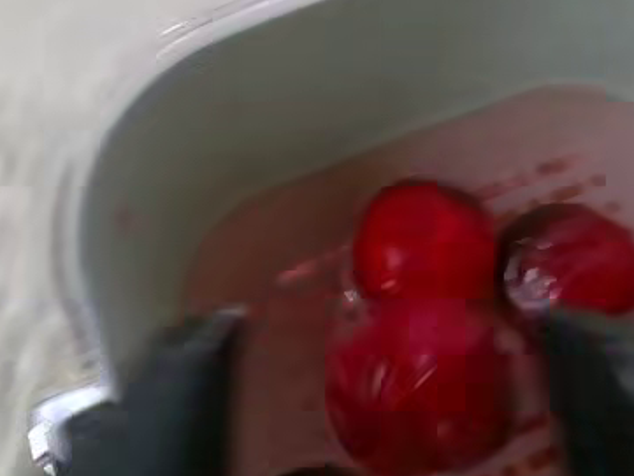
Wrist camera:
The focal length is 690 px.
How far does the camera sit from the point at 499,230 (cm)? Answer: Around 15.8 centimeters.
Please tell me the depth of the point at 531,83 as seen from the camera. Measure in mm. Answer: Around 164 millimeters.
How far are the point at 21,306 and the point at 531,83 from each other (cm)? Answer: Around 14.1 centimeters.
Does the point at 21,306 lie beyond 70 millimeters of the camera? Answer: Yes.
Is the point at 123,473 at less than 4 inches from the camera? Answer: Yes.
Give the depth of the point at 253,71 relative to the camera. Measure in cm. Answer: Around 12.3 centimeters.
